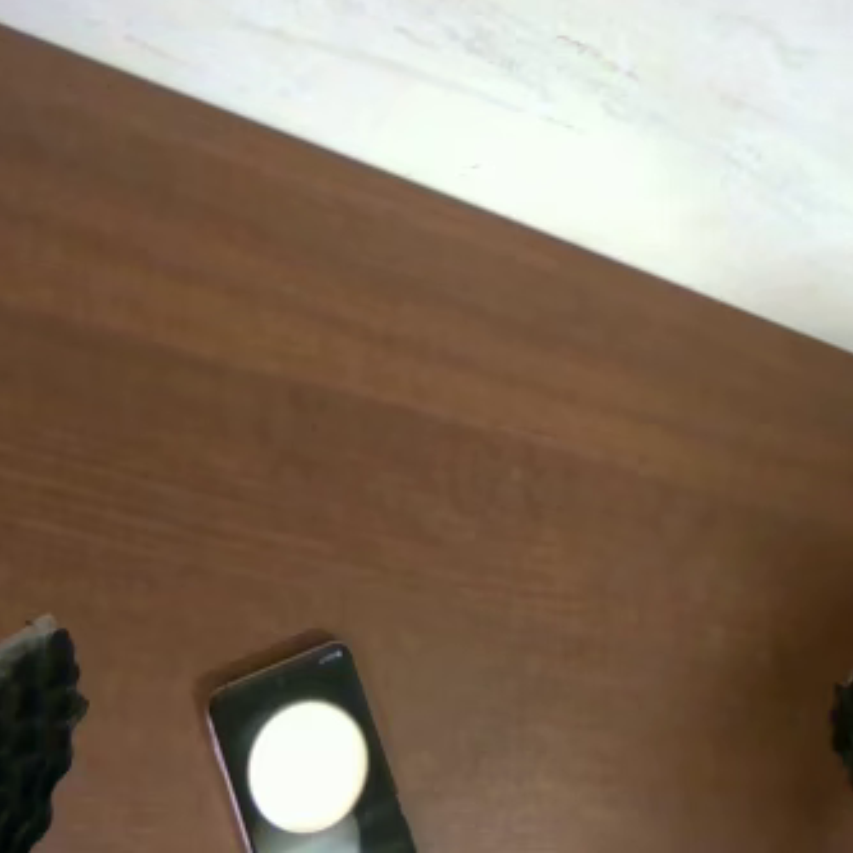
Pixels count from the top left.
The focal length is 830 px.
Looking down the gripper's axis, the fingertips are behind the phone near 289,716 by 209mm.
Pointing the fingers straight at the phone near 289,716 calls for a shift of 87mm to the left and 232mm down.
